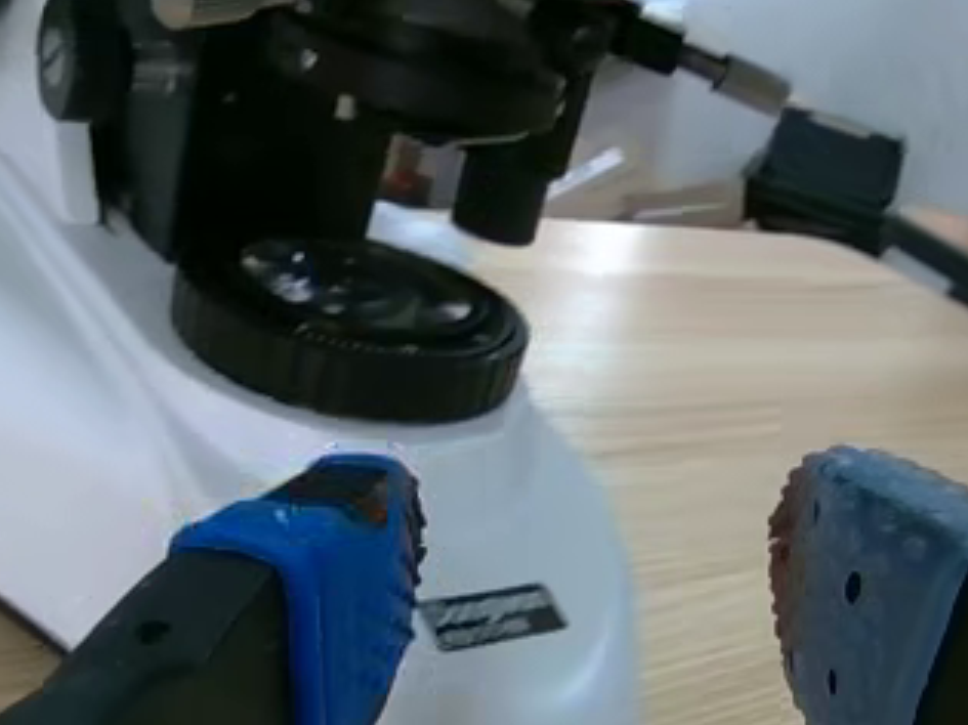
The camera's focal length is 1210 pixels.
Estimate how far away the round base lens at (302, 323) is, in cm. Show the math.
Actual size ≈ 6.1 cm
Edges: (170, 309), (527, 347)
Apparent size = √((527 - 170)² + (347 - 309)²) = 359 px
Depth = focal length · actual size / apparent size = 1210 · 6.1 / 359 = 20.6 cm
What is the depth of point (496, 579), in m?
0.20
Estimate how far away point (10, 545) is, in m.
0.22
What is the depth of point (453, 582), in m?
0.19
